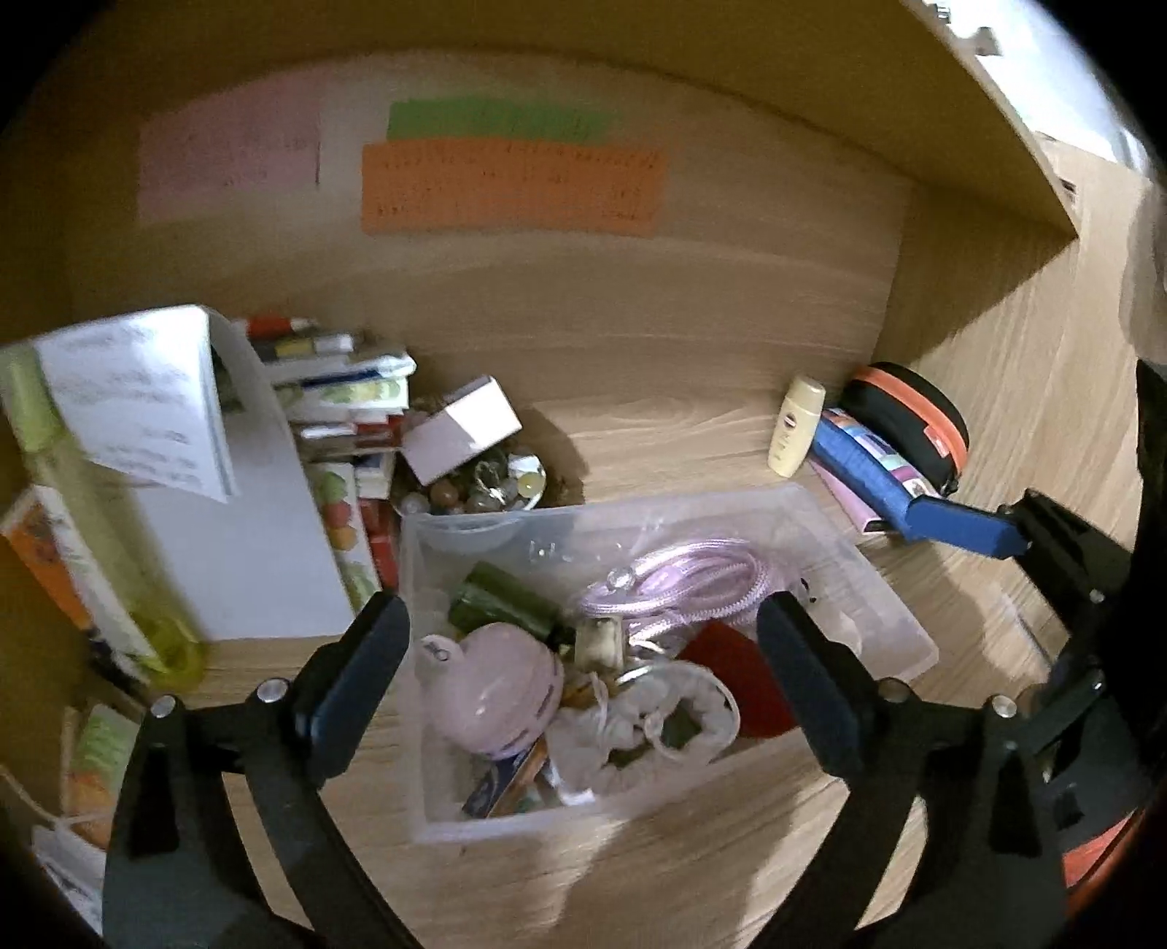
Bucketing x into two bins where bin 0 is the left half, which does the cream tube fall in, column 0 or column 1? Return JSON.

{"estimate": "column 1"}

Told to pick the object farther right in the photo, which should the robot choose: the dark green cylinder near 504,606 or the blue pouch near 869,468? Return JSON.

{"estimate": "the blue pouch"}

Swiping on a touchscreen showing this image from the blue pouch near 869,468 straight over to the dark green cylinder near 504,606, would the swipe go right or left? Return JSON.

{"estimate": "left"}

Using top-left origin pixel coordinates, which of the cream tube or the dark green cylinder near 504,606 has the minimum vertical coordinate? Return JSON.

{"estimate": "the cream tube"}

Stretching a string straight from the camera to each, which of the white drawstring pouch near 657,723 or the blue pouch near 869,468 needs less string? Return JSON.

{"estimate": "the white drawstring pouch"}

